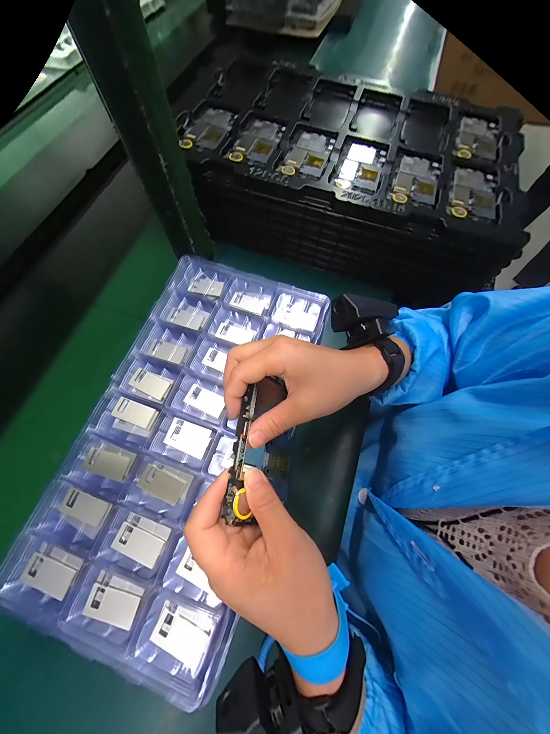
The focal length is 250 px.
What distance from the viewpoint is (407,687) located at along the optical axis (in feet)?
0.577

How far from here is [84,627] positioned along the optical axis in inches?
8.16

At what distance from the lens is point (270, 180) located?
1.167 ft

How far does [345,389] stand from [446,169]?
1.404 ft

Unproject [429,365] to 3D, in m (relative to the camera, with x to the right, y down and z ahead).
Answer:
(0.159, -0.002, 0.258)

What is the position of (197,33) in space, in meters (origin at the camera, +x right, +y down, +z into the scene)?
(-0.338, -1.453, 1.092)

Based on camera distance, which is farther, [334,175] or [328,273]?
[328,273]

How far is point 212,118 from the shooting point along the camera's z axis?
1.371 ft

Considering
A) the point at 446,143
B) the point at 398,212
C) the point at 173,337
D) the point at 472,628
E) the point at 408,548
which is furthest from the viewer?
the point at 446,143

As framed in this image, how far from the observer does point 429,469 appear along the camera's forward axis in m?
0.213

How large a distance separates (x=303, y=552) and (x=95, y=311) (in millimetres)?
503

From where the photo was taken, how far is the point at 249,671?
0.554ft

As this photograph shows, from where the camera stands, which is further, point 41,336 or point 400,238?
point 41,336

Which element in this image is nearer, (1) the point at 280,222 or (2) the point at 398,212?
(2) the point at 398,212

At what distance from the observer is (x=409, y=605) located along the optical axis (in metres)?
0.186

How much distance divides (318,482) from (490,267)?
0.393 meters

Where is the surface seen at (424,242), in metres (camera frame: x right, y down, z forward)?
(0.213, -0.177, 0.355)

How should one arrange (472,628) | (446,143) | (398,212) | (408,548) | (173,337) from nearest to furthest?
(472,628)
(408,548)
(173,337)
(398,212)
(446,143)

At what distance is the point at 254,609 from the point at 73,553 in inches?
7.49

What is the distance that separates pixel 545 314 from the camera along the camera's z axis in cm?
22.3

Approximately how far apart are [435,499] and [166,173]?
41.0 centimetres

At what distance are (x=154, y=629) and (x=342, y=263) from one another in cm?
51.4

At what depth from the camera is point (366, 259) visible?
1.371 ft
